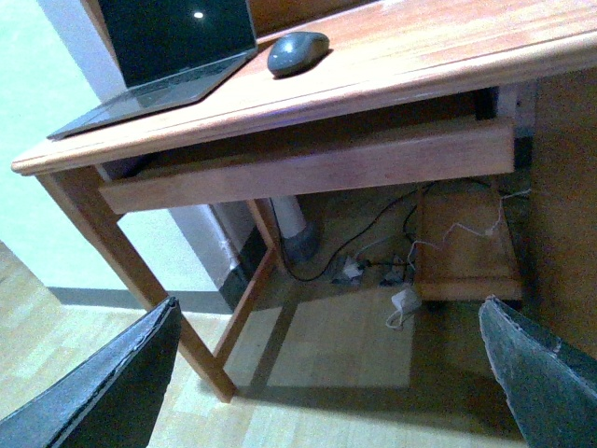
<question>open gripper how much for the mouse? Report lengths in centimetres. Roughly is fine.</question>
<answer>5 cm</answer>
